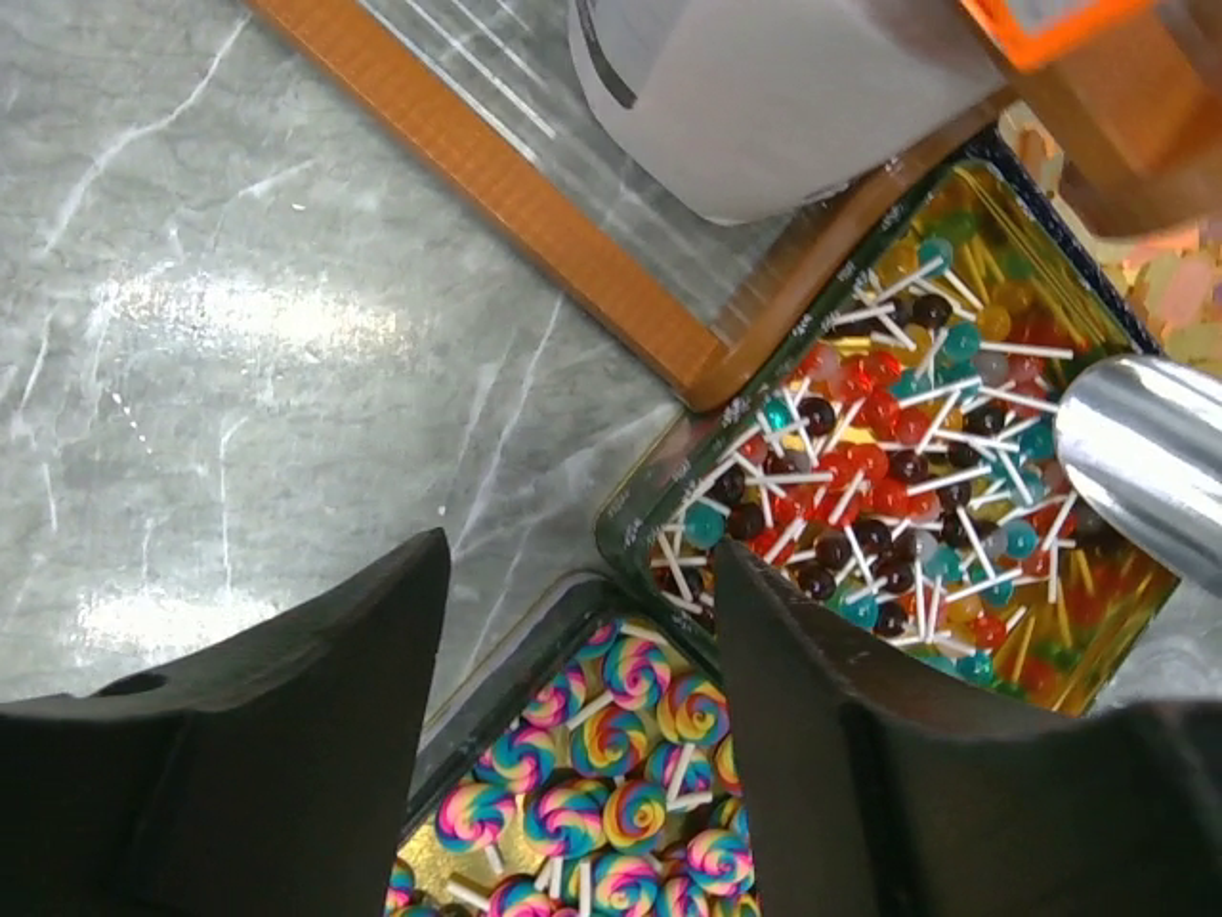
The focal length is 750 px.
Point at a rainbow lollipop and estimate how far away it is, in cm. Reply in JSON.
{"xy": [520, 759], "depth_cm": 25.0}
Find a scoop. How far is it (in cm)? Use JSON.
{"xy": [1138, 419], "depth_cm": 24.5}
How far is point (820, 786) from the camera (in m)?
0.08
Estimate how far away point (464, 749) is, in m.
0.21
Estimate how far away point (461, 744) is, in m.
0.21
